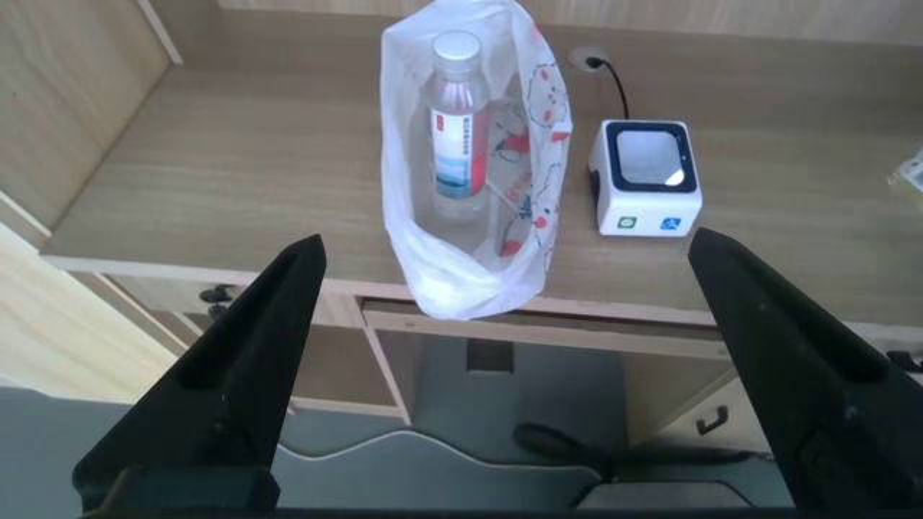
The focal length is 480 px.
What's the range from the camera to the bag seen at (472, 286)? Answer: 40.2 centimeters from the camera.
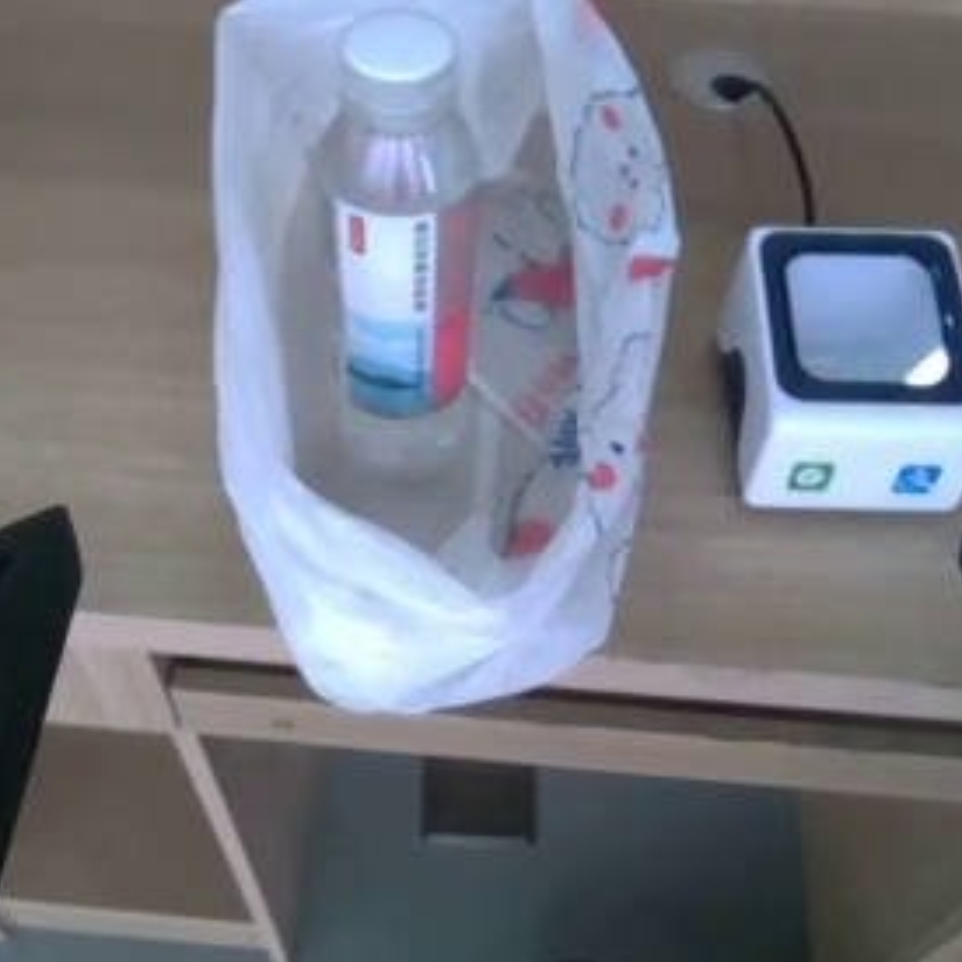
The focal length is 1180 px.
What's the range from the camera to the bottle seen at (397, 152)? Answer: 37.2 centimeters from the camera.
